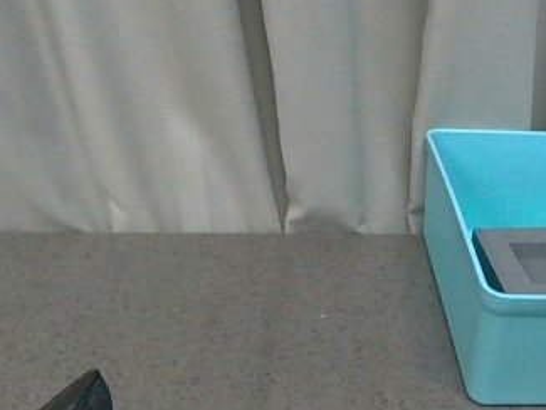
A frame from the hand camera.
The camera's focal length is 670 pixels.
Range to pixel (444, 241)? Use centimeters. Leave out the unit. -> 51.9
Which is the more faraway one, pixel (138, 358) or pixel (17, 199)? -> pixel (17, 199)
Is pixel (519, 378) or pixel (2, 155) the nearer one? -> pixel (519, 378)
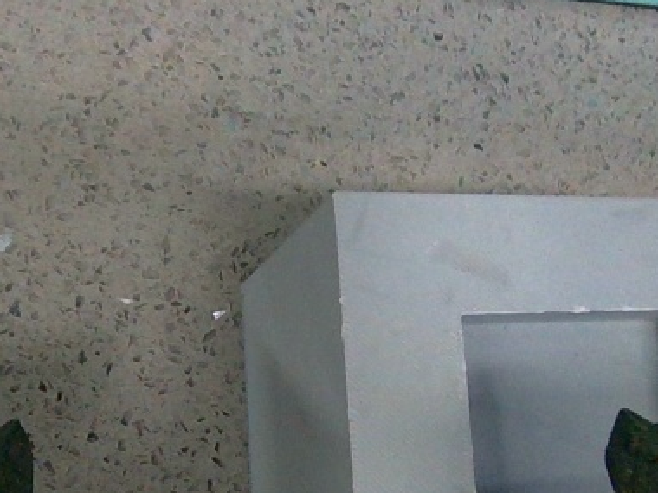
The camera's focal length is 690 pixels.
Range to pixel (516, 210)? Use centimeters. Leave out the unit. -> 11.8
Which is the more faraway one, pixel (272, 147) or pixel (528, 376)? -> pixel (272, 147)
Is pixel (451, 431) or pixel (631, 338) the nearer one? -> pixel (451, 431)
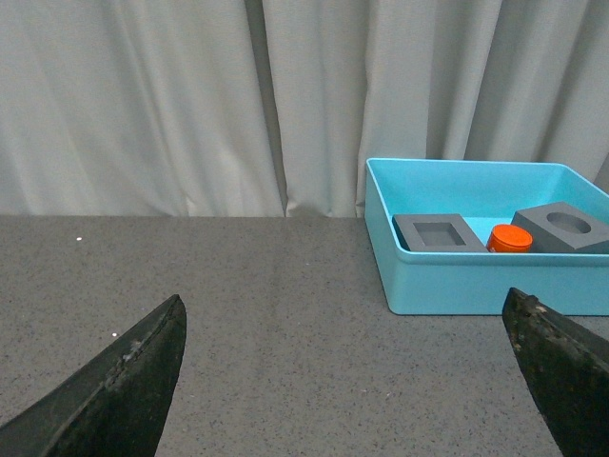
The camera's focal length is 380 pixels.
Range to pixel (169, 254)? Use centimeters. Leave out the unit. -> 54.6
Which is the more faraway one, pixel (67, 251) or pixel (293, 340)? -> pixel (67, 251)
